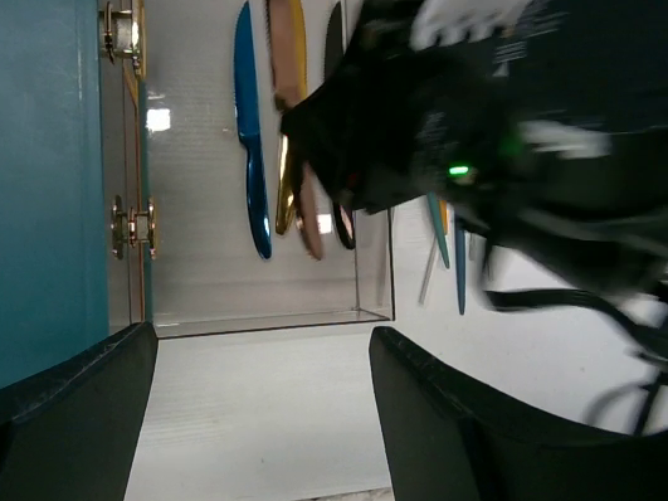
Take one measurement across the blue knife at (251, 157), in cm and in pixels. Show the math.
Real span ≈ 20.5 cm
Edges: (239, 15), (260, 255)
Span in pixels = √((260 − 239)² + (255 − 15)²) = 241 px
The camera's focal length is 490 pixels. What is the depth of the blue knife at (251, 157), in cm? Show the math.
Depth = focal length × real span / span in pixels = 490 × 20.5 / 241 = 41.7 cm
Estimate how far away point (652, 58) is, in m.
0.10
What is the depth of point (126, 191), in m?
0.26
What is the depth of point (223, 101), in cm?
41.8
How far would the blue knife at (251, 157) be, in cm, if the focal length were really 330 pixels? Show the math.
Depth = focal length × real span / span in pixels = 330 × 20.5 / 241 = 28.1 cm
